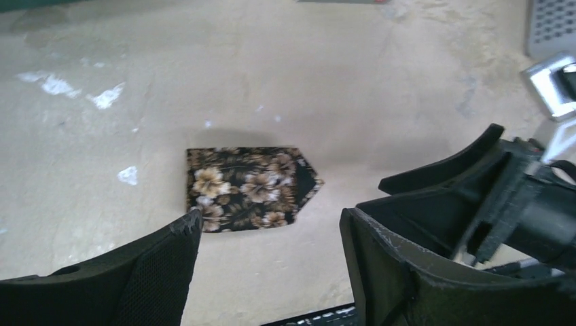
In this picture, how far from the camera is pixel <24, 153> (m)? Answer: 0.234
Given pixel <483, 98> and pixel <196, 45>, return the one farther from the camera. Answer: pixel <483, 98>
From the camera, how far is pixel <529, 305> (m)? Answer: 0.042
How far into the scene is pixel <204, 168>, counting from the camera (m)? Answer: 0.238
